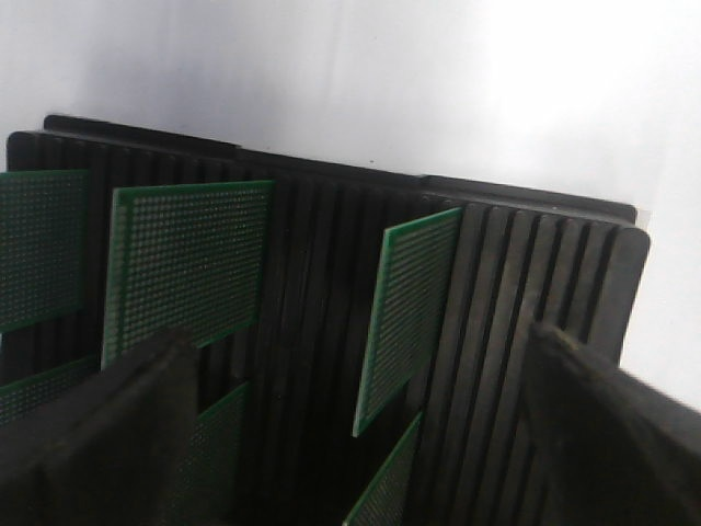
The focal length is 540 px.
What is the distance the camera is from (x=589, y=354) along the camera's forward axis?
0.308ft

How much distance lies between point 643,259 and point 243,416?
0.173 meters

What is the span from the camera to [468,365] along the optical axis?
21.8cm

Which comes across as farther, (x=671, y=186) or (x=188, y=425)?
(x=671, y=186)

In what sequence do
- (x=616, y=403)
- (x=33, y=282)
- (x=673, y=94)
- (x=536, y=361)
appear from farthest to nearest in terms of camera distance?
(x=673, y=94), (x=33, y=282), (x=536, y=361), (x=616, y=403)

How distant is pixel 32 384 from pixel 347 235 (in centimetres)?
13.3

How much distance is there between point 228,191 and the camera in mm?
190

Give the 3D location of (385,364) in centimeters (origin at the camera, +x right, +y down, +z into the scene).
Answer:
(1.0, 3.8, 16.3)

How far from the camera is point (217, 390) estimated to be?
0.230 m

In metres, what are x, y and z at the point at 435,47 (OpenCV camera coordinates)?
(0.037, -0.084, 0.238)

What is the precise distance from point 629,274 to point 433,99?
10.8cm

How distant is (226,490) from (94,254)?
0.113 metres

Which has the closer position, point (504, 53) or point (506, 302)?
point (506, 302)

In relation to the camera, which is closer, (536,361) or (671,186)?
(536,361)

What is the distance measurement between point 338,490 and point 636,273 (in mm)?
150

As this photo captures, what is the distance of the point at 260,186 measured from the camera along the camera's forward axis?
20.8 cm

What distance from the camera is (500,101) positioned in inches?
9.35

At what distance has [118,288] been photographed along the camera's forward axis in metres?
0.154

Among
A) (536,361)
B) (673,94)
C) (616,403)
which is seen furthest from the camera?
(673,94)

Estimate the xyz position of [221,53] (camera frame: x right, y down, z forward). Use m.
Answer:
(-0.059, -0.084, 0.246)

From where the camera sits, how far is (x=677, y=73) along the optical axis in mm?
230

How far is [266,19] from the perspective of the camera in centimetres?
24.3
